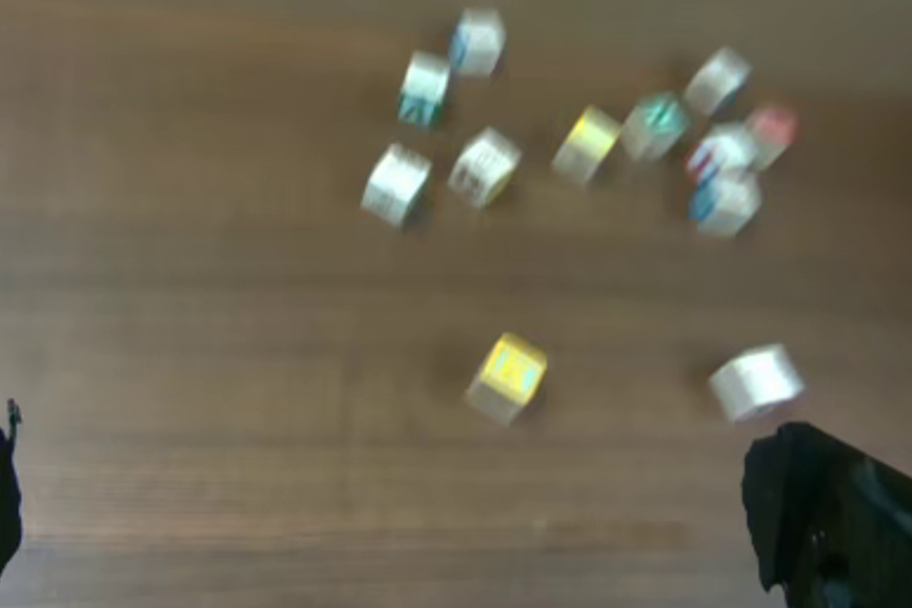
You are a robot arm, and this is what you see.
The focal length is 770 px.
Find the left/right offset of the cube near x=507, y=378 relative to the tips of the gripper. (Unit: cm) Tell me briefly.
About 6.1 cm right.
Project the fingertip-to-cube near x=507, y=378 vector onto the approach axis: how long is it in cm? Answer in a sentence.
It's 26.2 cm.
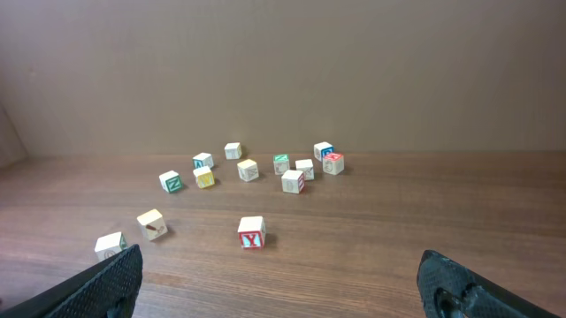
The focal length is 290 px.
Find the left/right offset of the cube near x=252, y=225 relative to the tips of the gripper. (Unit: cm) Tell me briefly.
About 3.9 cm left.
Project the fingertip-to-cube near x=252, y=225 vector onto the approach axis: how long is it in cm? Answer in a sentence.
It's 23.8 cm.
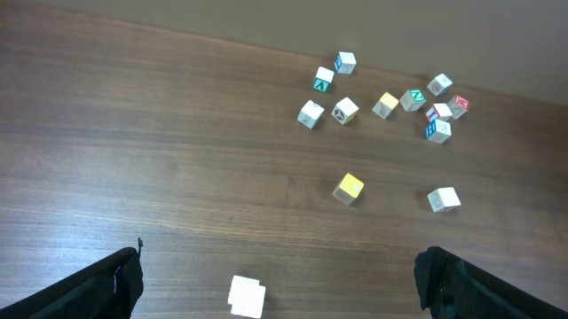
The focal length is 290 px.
Find the left/right offset of the cube near x=442, y=198 relative to the tips of the gripper. (Unit: cm) Tell me briefly.
About 24.5 cm right.
Project the fingertip-to-cube near x=442, y=198 vector onto the approach axis: how long is it in cm? Answer in a sentence.
It's 30.3 cm.
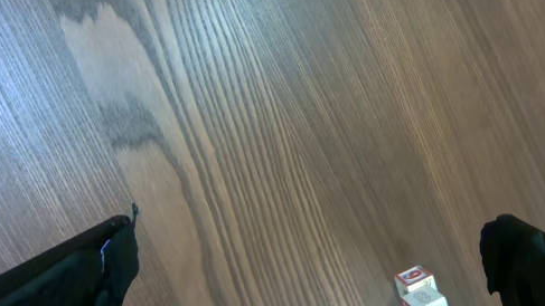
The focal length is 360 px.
Find the left/right offset of the cube near x=416, y=278 relative to the tips of the gripper. (Unit: cm) Tell me briefly.
About 9.9 cm right.
Project the fingertip-to-cube near x=416, y=278 vector onto the approach axis: how long is it in cm? Answer in a sentence.
It's 17.1 cm.
